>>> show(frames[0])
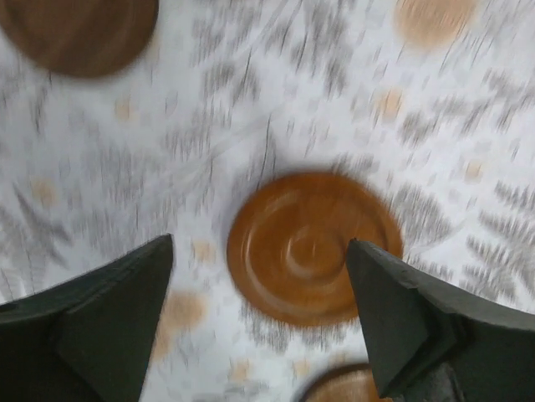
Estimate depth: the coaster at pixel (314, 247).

22.6 cm

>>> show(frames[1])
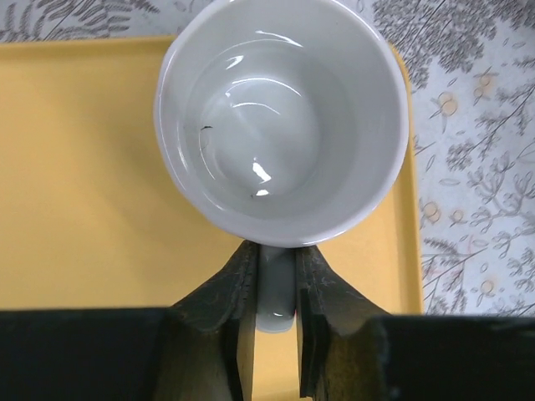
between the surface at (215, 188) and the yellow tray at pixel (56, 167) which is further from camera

the yellow tray at pixel (56, 167)

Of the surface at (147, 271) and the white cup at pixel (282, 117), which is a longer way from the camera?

the surface at (147, 271)

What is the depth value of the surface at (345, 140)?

15.0 cm

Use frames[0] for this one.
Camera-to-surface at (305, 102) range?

20.4 cm

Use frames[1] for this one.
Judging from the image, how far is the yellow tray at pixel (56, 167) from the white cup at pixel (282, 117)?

13.0 cm

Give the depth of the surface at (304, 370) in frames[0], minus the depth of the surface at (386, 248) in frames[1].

4.3 cm

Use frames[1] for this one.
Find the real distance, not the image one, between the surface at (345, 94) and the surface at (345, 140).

1.8 cm

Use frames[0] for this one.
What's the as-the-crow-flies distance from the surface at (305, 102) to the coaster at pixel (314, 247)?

8.9 cm

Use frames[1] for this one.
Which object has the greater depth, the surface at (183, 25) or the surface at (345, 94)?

the surface at (183, 25)

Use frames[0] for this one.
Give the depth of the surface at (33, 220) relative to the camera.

23.4 cm

